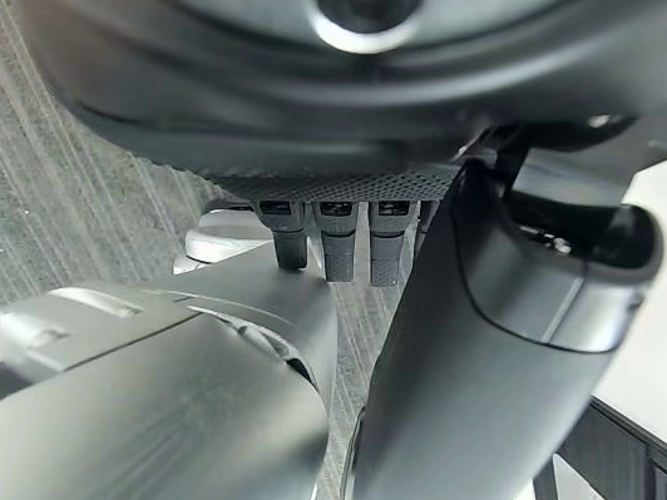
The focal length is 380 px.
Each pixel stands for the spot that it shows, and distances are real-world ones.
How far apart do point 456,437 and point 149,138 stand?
69mm

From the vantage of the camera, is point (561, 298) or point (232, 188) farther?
point (232, 188)

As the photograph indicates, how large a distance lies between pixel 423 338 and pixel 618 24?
46 millimetres

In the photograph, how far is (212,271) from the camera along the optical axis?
0.543ft

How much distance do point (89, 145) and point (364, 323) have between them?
1.560 ft

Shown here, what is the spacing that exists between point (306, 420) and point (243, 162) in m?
0.065

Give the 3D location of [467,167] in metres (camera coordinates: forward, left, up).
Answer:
(0.060, -0.021, 0.013)

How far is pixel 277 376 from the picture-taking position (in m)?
0.099

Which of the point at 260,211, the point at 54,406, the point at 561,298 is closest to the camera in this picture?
the point at 561,298

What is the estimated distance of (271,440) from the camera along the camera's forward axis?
0.276 ft

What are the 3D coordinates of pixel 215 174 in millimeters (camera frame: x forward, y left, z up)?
(79, 23, 15)

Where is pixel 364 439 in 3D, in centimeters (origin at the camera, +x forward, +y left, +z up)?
(8.0, -0.7, -4.1)

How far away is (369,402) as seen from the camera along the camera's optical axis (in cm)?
8.0

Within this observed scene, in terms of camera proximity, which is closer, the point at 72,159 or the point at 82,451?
the point at 82,451

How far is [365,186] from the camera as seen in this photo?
0.309 ft

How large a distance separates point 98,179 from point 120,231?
7.3 cm

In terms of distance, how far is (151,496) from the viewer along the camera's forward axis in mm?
64

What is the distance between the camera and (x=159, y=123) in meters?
0.059

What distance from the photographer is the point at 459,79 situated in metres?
0.047

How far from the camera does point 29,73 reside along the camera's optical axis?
51.8 centimetres

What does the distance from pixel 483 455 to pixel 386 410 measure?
0.060ft

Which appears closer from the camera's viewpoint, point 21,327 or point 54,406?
point 54,406

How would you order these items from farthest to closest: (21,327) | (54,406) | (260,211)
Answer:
1. (260,211)
2. (21,327)
3. (54,406)
